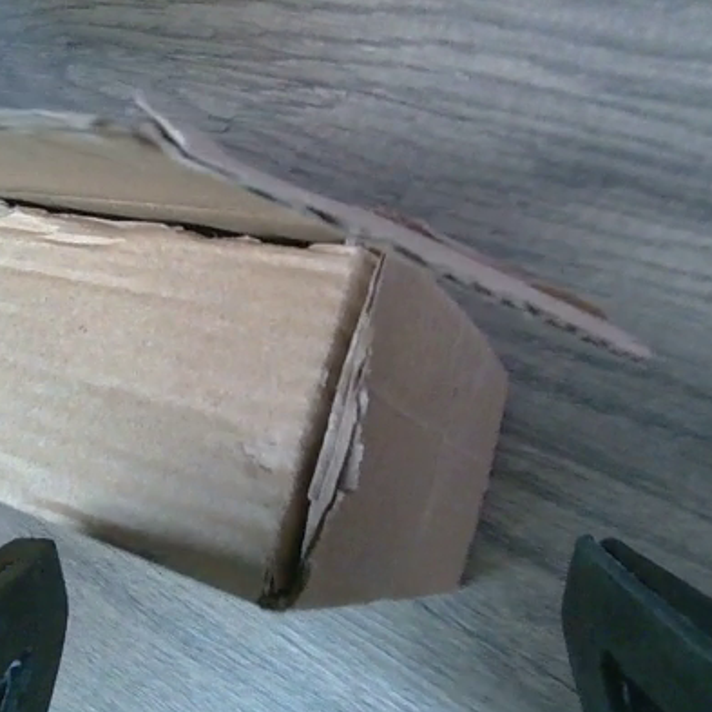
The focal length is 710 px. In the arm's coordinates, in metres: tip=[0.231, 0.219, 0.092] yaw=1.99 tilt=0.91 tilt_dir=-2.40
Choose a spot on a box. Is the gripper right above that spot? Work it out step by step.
Box: at (194, 361)
Spot straight below the gripper: (314, 581)
Offset right in the image: about -0.012 m
Offset up in the image: about 0.028 m
Image right, in the arm's axes = (cos(yaw), sin(yaw)) = (cos(1.99), sin(1.99)) = (-0.407, 0.913)
Image up, in the arm's axes = (-sin(yaw), cos(yaw)) = (-0.913, -0.407)
Move = offset right * image right + offset up * image up = -0.012 * (-0.407, 0.913) + 0.028 * (-0.913, -0.407) = (-0.021, -0.022) m
Target = tip + move = (0.231, 0.219) + (-0.021, -0.022) = (0.210, 0.197) m
Distance to move = sqrt((-0.021)^2 + (-0.022)^2) = 0.030 m
Lined up (within 0.02 m)? 0.030 >= 0.02, so no
